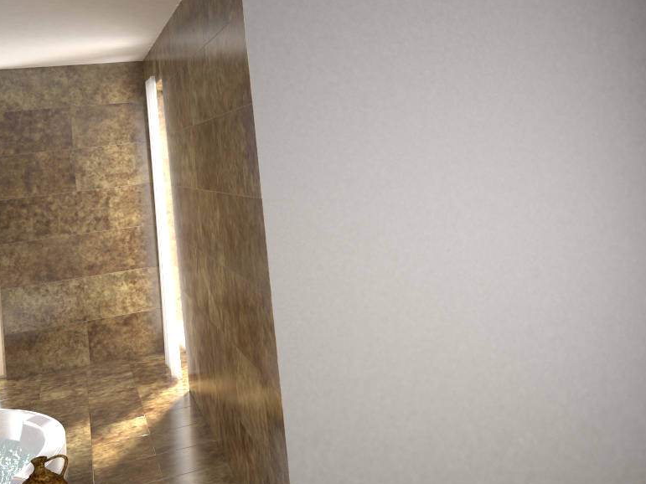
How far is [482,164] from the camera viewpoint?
118 inches

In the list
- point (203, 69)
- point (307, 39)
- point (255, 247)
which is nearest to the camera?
point (307, 39)

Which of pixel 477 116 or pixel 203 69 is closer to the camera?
pixel 477 116

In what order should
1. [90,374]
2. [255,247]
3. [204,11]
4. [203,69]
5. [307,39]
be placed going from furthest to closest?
[90,374], [203,69], [204,11], [255,247], [307,39]

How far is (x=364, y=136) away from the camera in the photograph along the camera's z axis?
2.83 meters

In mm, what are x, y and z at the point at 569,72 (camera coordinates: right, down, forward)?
(1086, -737, 3116)

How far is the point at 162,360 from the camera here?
20.3ft

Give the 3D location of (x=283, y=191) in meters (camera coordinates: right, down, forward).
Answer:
(-0.15, -0.19, 2.74)

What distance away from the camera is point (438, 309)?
118 inches

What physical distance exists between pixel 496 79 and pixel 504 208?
21.2 inches

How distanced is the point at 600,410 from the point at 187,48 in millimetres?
2679

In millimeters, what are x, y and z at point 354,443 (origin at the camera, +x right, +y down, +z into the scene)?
(115, 731, 2924)

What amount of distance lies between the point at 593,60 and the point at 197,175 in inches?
84.9

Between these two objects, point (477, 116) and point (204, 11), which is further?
point (204, 11)

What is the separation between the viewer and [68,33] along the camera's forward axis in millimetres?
4542

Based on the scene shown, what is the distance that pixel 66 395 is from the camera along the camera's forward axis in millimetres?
5556

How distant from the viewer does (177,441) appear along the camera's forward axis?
4.48 meters

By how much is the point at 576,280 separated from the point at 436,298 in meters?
0.67

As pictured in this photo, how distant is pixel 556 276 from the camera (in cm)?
317

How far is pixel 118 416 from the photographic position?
500cm

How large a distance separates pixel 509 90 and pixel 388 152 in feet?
2.05

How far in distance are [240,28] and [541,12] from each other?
1.34m
